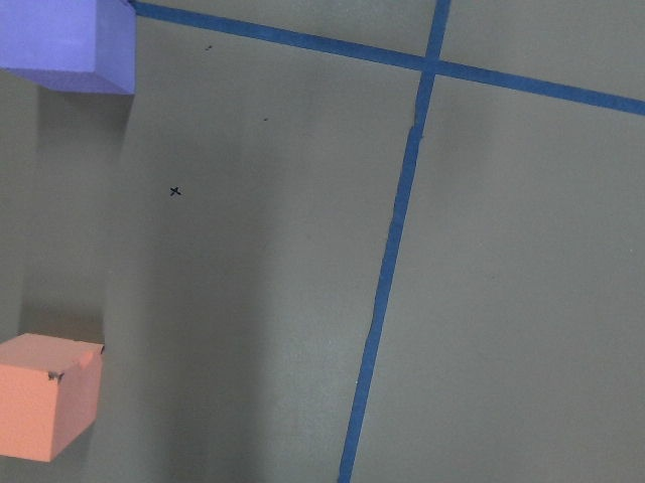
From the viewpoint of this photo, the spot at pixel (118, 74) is 31 centimeters away.
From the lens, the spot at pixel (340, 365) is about 36 centimeters away.
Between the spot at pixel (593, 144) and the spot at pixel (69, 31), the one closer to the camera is the spot at pixel (69, 31).
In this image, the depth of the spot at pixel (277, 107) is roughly 34 centimeters.
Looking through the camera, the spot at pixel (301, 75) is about 34 centimeters away.
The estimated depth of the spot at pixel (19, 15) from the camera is 28 centimeters.
